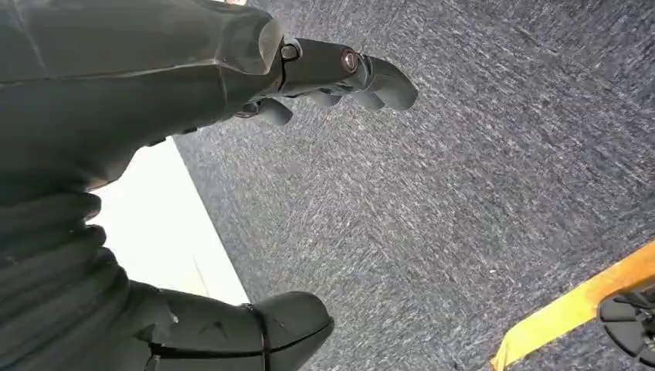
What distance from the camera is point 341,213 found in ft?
2.683

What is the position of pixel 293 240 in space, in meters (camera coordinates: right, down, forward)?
(-0.097, 0.154, 0.974)

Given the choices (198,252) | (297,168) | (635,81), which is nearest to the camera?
(635,81)

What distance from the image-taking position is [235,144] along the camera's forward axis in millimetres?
1184

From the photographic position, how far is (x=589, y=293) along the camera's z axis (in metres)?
0.466

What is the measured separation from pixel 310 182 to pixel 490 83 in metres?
0.496

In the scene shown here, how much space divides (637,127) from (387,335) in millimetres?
572

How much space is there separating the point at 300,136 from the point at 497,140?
1.679ft

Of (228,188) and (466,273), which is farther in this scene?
(228,188)

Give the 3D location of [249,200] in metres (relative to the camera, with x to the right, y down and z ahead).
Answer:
(-0.263, 0.044, 1.143)

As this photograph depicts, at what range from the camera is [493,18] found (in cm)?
53.5

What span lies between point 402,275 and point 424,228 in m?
0.117

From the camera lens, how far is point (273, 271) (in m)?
1.063

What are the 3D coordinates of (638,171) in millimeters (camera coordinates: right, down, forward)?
(394, -21, 420)

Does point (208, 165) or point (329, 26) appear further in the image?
point (208, 165)

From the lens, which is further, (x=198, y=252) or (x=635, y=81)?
(x=198, y=252)

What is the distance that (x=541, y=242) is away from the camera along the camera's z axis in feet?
1.655

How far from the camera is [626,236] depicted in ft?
1.423

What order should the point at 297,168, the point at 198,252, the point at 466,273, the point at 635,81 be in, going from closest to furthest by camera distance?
1. the point at 635,81
2. the point at 466,273
3. the point at 297,168
4. the point at 198,252

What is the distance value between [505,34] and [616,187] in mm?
275

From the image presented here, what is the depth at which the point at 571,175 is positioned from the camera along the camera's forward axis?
472 millimetres

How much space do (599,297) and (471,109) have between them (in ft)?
1.091

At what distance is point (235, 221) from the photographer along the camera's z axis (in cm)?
122.5
